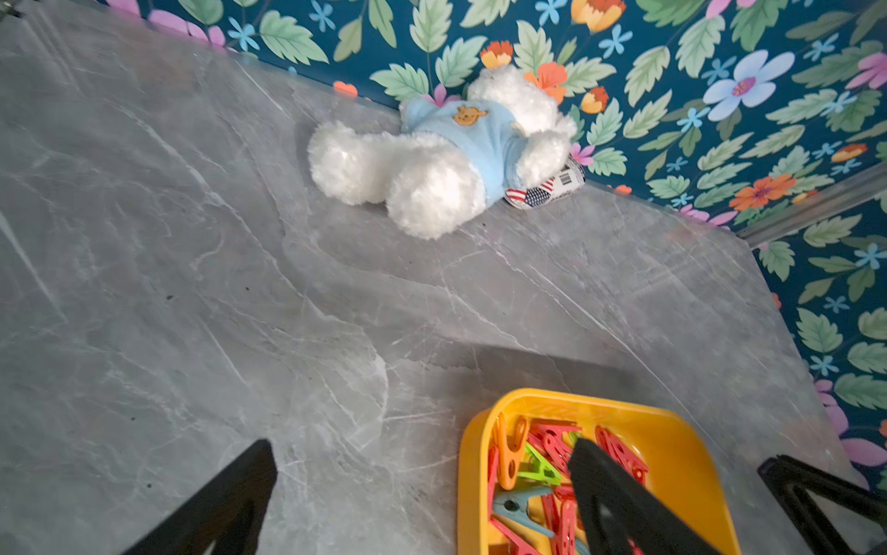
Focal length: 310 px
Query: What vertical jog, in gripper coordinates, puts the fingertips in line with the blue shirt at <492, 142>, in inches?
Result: 2.5 in up
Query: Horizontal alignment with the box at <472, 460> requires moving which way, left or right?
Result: right
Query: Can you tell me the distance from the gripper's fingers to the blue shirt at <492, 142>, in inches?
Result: 11.3 in
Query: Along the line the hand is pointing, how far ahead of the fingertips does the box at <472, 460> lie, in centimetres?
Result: 8.9 cm
